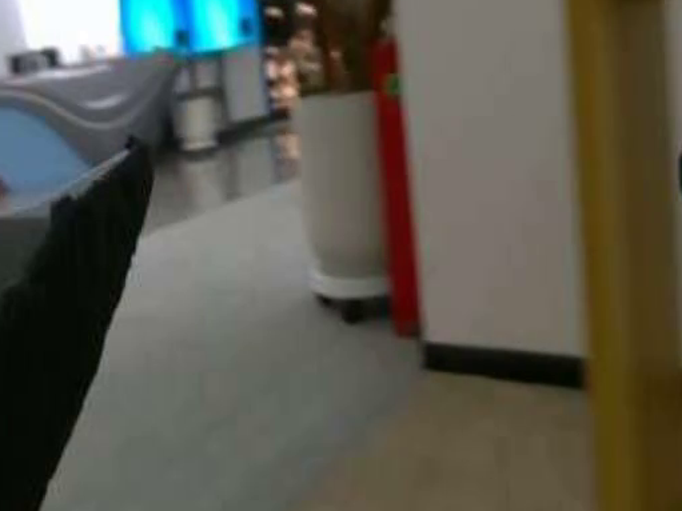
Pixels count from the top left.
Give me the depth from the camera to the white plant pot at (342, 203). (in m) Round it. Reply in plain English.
About 1.8 metres from the camera.

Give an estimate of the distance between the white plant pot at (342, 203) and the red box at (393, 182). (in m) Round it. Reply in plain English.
I'd say 0.2 metres.

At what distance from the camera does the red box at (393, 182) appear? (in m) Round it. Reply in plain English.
I'd estimate 1.7 metres.

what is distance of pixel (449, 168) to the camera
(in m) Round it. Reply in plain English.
The camera is 1.4 metres from pixel (449, 168).

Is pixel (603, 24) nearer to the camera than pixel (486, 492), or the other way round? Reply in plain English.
Should be pixel (603, 24).

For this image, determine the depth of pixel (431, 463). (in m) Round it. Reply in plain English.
The depth is 1.2 metres.

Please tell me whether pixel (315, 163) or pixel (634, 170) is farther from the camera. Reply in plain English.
Pixel (315, 163) is further.

